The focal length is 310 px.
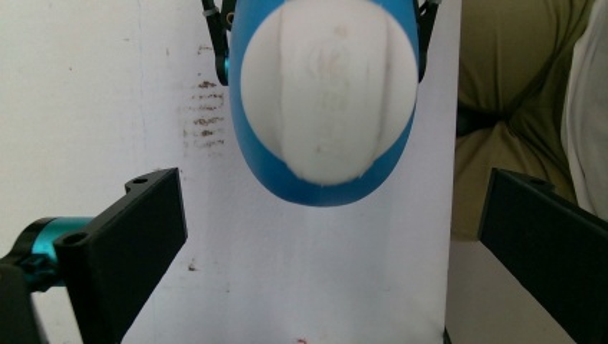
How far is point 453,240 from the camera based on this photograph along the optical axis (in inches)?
17.66

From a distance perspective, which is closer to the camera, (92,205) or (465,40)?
(92,205)

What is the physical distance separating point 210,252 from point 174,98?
0.154 metres

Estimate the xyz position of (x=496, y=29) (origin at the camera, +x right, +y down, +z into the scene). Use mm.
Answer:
(252, -187, 404)

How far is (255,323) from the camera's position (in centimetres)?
31.5

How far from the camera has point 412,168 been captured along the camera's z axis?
0.303 meters

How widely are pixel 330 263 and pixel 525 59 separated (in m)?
0.374

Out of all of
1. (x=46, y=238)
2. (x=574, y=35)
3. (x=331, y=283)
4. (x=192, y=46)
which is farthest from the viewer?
(x=574, y=35)

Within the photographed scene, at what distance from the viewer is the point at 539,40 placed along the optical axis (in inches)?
15.73

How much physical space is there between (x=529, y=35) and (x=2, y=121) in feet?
1.979

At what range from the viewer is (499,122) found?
47.6 centimetres

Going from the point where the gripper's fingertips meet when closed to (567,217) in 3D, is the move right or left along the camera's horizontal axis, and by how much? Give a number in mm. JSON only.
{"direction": "right", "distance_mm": 50}

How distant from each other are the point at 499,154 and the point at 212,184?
38.9 centimetres

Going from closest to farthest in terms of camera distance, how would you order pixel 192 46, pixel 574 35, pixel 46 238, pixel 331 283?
pixel 46 238 → pixel 192 46 → pixel 331 283 → pixel 574 35

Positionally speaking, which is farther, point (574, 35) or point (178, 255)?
point (574, 35)

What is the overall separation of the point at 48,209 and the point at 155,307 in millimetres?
142

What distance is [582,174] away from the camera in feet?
1.229

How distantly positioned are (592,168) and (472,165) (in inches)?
4.97

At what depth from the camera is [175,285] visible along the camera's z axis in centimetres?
31.0

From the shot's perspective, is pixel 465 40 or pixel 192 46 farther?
pixel 465 40

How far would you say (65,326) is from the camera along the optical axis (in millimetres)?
313

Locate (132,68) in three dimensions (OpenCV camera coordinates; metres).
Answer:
(-0.162, -0.098, 0.291)

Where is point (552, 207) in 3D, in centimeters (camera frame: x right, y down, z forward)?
(5.9, 0.8, 7.3)

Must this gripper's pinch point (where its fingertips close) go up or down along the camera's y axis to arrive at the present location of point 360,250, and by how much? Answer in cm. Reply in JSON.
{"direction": "down", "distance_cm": 7.0}

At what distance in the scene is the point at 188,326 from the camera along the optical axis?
12.39 inches

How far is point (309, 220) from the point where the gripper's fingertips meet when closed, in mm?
197

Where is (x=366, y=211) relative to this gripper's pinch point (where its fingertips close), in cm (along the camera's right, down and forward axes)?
(5.1, 3.1, 19.3)
